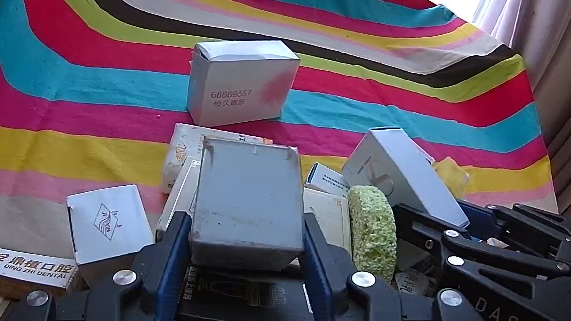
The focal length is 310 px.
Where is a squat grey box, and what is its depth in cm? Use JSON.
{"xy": [248, 202], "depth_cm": 10.6}
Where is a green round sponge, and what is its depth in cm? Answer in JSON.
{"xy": [372, 225], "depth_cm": 13.0}
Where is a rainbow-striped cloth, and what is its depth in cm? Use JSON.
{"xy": [72, 99], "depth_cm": 24.8}
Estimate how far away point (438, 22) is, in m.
0.613
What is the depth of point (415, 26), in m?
0.626
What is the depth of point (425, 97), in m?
0.451
